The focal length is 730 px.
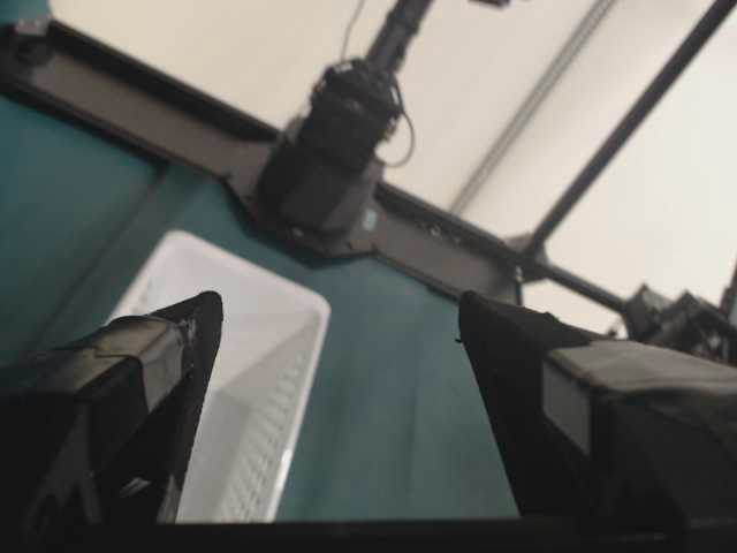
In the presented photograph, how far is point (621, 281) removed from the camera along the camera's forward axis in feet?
4.603

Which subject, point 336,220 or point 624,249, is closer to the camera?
point 336,220

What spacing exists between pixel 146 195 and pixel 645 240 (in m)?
0.981

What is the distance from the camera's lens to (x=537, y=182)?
1.335 m

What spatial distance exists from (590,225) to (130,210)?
0.930 metres

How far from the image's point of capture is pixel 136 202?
70.4 centimetres

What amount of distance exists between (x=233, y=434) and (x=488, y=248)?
0.467 meters

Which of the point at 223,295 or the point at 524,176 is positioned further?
the point at 524,176

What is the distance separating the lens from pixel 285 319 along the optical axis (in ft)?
1.846

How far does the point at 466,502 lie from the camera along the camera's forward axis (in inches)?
24.77

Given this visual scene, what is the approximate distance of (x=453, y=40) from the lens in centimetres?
121.6

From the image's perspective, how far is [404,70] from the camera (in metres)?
1.252

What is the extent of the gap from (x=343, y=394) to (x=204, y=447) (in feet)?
0.457

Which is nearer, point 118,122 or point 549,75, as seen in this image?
point 118,122

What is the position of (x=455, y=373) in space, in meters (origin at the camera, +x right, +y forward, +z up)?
(0.104, 0.745, -0.102)

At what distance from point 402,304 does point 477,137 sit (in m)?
0.617

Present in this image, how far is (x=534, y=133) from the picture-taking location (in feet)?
4.238

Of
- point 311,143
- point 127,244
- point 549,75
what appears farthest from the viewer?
point 549,75

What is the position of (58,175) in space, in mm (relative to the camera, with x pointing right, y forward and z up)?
(-277, 683, 93)

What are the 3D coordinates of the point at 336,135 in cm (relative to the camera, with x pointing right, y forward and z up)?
(-1.7, 74.3, 14.1)

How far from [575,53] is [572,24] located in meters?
0.049

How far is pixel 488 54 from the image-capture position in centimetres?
122.6

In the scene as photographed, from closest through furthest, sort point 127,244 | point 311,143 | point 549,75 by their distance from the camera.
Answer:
point 127,244 → point 311,143 → point 549,75
